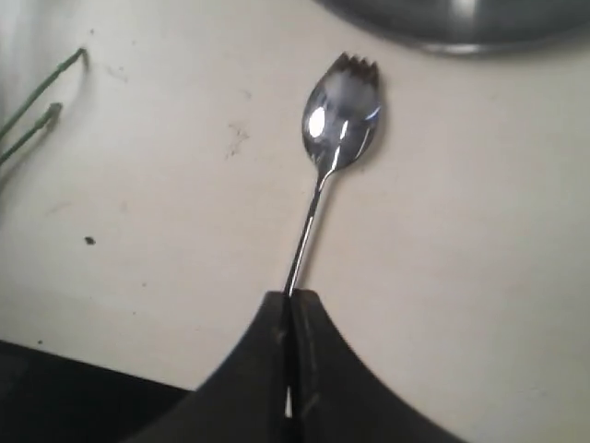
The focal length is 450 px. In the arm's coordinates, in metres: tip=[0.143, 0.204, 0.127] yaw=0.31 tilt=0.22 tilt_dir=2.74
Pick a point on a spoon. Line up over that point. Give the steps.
Spoon: at (341, 111)
Where the gripper would land: (331, 208)
Offset right in the image ≈ 0.004 m
Offset up in the image ≈ 0.054 m
Image right, in the arm's axes = (cos(yaw), sin(yaw)) = (cos(0.31), sin(0.31)) = (0.952, 0.305)
Image up, in the arm's axes = (-sin(yaw), cos(yaw)) = (-0.305, 0.952)
Move = offset right × image right + offset up × image up = 0.004 × (0.952, 0.305) + 0.054 × (-0.305, 0.952) = (-0.013, 0.053) m
New position = tip + move = (0.143, 0.204) + (-0.013, 0.053) = (0.130, 0.257) m
Length of the move = √((-0.013)² + 0.053²) = 0.055 m
Lined up before moving (within 0.02 m)? 0.055 ≥ 0.02, so no
